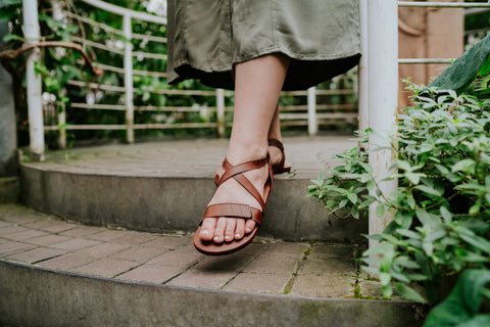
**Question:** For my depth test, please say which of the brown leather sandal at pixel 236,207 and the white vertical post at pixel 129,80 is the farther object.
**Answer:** The white vertical post.

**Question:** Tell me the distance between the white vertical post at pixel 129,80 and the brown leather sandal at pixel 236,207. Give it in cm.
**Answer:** 148.9 cm.

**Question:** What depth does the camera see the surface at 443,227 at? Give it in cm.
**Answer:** 59.1 cm.

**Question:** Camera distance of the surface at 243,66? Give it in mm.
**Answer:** 797 mm.

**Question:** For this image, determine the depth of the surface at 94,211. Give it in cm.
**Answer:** 102.1 cm.

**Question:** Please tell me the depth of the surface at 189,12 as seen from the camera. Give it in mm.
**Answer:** 880 mm.

